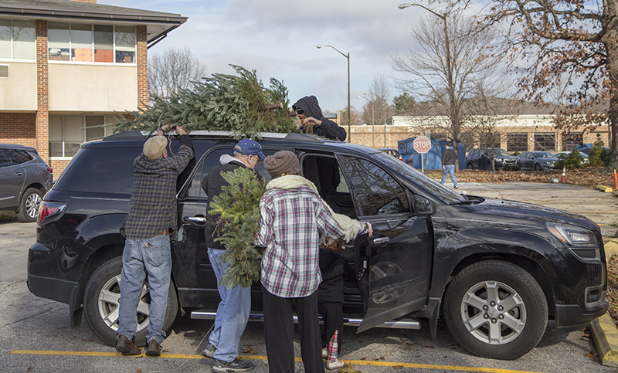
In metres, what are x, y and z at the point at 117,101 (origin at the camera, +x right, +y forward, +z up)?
(-8.70, 24.02, 3.85)

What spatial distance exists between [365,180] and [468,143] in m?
34.2

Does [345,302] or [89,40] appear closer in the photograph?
[345,302]

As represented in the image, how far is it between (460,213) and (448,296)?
2.34 ft

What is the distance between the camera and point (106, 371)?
4.29 metres

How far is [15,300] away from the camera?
251 inches

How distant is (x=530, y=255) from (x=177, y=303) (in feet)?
10.2

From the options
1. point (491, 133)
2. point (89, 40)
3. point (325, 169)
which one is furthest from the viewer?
point (491, 133)

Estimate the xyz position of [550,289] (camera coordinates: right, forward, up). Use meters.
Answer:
(2.00, 4.39, -0.86)

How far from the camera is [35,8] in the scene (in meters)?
22.2

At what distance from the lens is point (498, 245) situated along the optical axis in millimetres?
4371

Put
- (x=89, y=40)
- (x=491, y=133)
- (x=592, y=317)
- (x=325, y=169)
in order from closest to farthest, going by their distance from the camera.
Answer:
(x=592, y=317) → (x=325, y=169) → (x=89, y=40) → (x=491, y=133)

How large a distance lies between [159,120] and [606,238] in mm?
7774

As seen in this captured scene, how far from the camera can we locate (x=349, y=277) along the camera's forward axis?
4527mm

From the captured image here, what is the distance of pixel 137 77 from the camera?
24.3m

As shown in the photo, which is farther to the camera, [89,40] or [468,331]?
[89,40]

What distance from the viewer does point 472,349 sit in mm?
4484

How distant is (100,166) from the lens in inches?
199

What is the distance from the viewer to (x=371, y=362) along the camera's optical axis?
14.6 ft

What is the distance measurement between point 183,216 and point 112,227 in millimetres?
662

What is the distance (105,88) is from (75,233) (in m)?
20.9

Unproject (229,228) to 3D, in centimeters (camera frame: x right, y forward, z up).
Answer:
(-57, 383, -30)

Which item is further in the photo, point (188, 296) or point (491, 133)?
point (491, 133)
